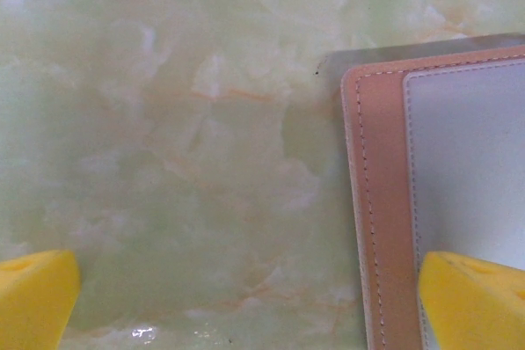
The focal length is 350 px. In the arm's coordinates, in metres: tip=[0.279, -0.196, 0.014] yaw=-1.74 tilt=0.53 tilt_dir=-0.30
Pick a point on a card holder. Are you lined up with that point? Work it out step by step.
Card holder: at (435, 123)
Going straight down, the gripper lands at: (247, 244)
Error right in the picture: about 0.052 m
Error up in the picture: about 0.034 m
Picture right, in the arm's axes = (cos(yaw), sin(yaw)) = (cos(-1.74), sin(-1.74)) = (-0.168, -0.986)
Picture up, in the arm's axes = (-sin(yaw), cos(yaw)) = (0.986, -0.168)
Move = error right * picture right + error up * picture up = 0.052 * (-0.168, -0.986) + 0.034 * (0.986, -0.168) = (0.025, -0.057) m
Goal = tip + move = (0.279, -0.196) + (0.025, -0.057) = (0.304, -0.253) m
Length of the move = sqrt(0.025^2 + (-0.057)^2) = 0.062 m
Lined up (within 0.02 m)? 0.062 >= 0.02, so no
